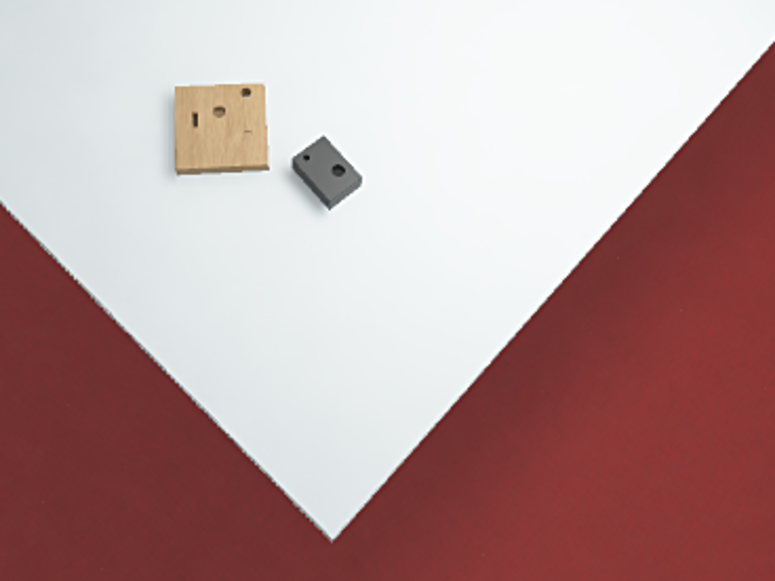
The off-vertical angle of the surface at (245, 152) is 90 deg.
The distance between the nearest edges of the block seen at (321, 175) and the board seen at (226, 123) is 0.026 meters.
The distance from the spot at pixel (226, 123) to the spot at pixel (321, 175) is 0.134 meters.
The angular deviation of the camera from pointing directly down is 18 deg.
